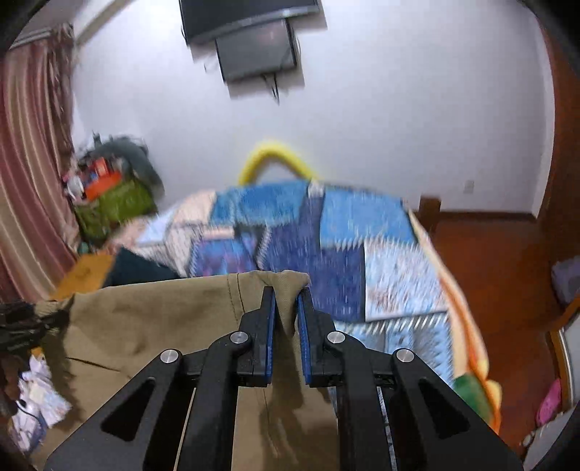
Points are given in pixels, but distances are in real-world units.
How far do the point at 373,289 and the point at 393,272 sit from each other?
4.2cm

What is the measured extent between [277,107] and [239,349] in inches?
50.14

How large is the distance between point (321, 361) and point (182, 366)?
48mm

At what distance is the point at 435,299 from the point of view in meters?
0.266

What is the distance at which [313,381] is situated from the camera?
0.208ft

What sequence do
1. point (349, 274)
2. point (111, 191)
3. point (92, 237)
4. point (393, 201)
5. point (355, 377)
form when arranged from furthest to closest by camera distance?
1. point (92, 237)
2. point (111, 191)
3. point (393, 201)
4. point (349, 274)
5. point (355, 377)

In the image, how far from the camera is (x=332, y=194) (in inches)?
21.51

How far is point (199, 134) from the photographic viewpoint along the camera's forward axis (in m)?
1.249

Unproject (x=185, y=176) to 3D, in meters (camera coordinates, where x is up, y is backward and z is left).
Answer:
(0.460, -1.457, 0.699)

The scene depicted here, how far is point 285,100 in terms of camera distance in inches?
41.37

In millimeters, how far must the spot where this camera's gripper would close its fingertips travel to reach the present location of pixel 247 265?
358

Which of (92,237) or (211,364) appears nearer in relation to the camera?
(211,364)

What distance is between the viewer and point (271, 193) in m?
0.618

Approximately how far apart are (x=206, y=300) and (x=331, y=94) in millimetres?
1208

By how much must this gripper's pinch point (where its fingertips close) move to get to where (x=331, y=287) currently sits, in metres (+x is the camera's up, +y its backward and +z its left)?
(-0.045, -0.247, -0.082)

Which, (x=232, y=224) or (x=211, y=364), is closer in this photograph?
(x=211, y=364)

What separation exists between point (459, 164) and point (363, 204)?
1.140m

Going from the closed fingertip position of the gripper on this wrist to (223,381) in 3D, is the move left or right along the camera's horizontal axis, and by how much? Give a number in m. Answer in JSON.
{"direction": "left", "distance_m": 0.018}

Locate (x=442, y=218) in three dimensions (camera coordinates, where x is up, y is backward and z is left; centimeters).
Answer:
(15.4, -126.9, -110.6)

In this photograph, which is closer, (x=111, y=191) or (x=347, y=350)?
(x=347, y=350)

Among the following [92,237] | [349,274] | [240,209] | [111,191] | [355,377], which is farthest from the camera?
[92,237]

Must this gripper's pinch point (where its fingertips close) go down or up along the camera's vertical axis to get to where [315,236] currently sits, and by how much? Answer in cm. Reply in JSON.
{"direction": "up", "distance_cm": 4.6}

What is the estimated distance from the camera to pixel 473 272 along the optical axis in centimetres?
89.4

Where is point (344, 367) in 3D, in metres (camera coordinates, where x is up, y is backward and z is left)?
(-0.040, -0.061, -0.019)

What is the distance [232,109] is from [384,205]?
1.079m

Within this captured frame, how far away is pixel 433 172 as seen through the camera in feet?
3.645

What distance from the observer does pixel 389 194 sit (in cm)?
127.0
